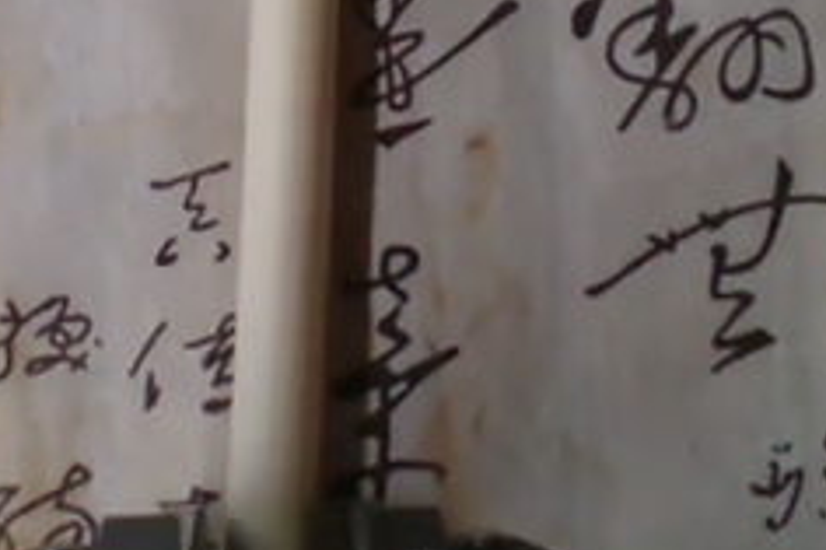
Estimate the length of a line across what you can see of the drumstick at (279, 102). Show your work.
Physical size ≈ 1.5 cm
Opposite edges: (248, 101), (335, 105)
Size in the image = sqrt((335 - 248)^2 + (105 - 101)^2) = 87 px
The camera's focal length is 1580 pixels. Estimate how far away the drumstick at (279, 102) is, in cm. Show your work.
Depth = focal length * physical size / size in the image = 1580 * 1.5 / 87 = 27.2 cm
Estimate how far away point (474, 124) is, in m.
0.266
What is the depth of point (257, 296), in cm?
25.7
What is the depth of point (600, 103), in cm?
26.5
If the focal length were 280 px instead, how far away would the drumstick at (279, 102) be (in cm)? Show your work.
Depth = focal length * physical size / size in the image = 280 * 1.5 / 87 = 4.8 cm
